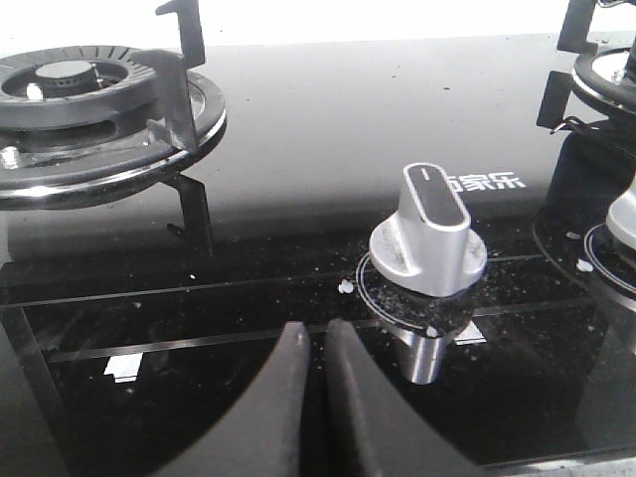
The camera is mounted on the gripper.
What is the distance between the camera and point 218,386, in inches? Number only. 6.2
Quick one: how much further out is point 147,295 than point 417,290, in inches? Number only. 1.1
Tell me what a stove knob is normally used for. It is used to turn a burner on or off and adjust its flame.
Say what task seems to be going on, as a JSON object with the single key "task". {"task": "operating a gas stove by reaching for its control knob"}
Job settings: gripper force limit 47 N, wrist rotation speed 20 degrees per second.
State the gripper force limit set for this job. The gripper force limit is 47 N.
Does point 494,390 lie farther from the camera than point 403,311? Return a boolean. false
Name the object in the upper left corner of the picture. It is a gas stove burner with a pan support around it.
Report the depth value at the silver stove knob near 430,238. (Unit: inches) Number only. 6.3
